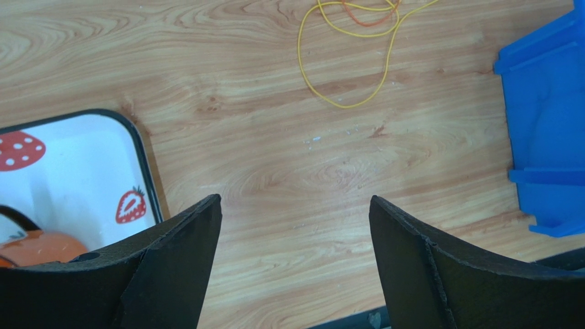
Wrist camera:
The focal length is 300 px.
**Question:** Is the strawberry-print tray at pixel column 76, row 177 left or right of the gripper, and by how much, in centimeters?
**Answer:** It's 23.4 centimeters to the left.

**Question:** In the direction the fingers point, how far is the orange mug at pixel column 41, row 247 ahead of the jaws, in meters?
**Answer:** Roughly 0.030 meters ahead of the tips.

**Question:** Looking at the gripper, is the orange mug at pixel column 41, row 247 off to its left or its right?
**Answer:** Left, no doubt.

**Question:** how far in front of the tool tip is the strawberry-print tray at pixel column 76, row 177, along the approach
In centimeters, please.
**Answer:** 10.8 centimeters in the pointing direction.

